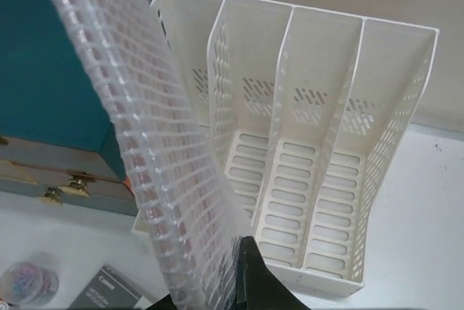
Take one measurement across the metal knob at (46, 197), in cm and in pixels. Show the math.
Actual span ≈ 3.6 cm
Opposite edges: (37, 197), (60, 197)
Apparent span = 60 − 37 = 23 px
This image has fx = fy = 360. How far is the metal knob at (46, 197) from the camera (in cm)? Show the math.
Distance from the camera = focal length × actual span ÷ apparent span = 360 × 3.6 ÷ 23 = 56.3 cm
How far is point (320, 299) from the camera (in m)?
0.54
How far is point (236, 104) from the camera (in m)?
0.58
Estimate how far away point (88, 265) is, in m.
0.57
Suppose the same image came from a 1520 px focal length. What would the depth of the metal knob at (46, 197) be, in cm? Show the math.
Distance from the camera = focal length × actual span ÷ apparent span = 1520 × 3.6 ÷ 23 = 237.9 cm
